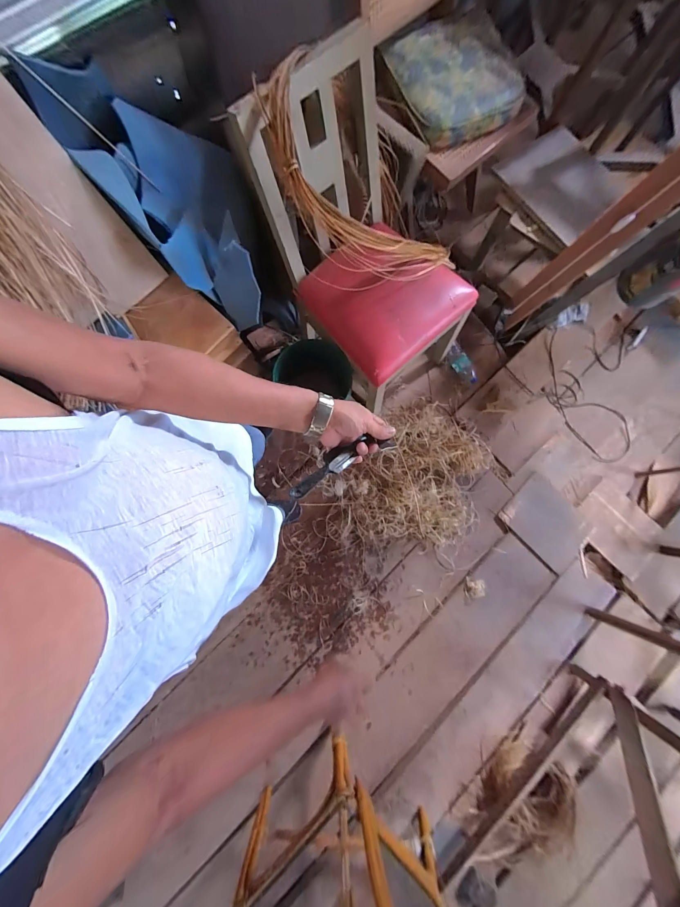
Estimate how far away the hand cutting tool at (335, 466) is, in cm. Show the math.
Edge pixels: (290, 499), (392, 440)
True size across the view: about 19.0 cm
Size in the image = sqrt((392 - 290)^2 + (499 - 440)^2) = 118 px
Focal length: about 300 px
Distance from the camera = focal length * true size / size in the image = 300 * 19.0 / 118 = 48.3 cm
